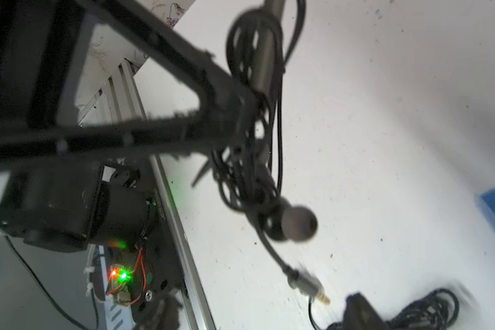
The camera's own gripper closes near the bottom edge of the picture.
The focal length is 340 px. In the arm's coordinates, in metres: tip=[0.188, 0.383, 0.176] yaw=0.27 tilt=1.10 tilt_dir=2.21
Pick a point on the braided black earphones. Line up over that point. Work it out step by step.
Braided black earphones: at (418, 316)
Spot straight below the gripper: (409, 321)
Offset right in the picture ≈ 0.008 m
Offset up in the picture ≈ 0.003 m
Picture right, in the arm's axes = (cos(yaw), sin(yaw)) = (cos(0.27), sin(0.27)) = (0.964, 0.267)
Picture up, in the arm's axes = (-sin(yaw), cos(yaw)) = (-0.267, 0.964)
Move = offset right · picture right + offset up · picture up = 0.008 · (0.964, 0.267) + 0.003 · (-0.267, 0.964) = (0.007, 0.005) m
Target = tip + move = (0.188, 0.383) + (0.007, 0.005) = (0.195, 0.388) m
Length of the move = √(0.007² + 0.005²) = 0.009 m
Lined up before moving (within 0.02 m)? 0.009 < 0.02, so yes
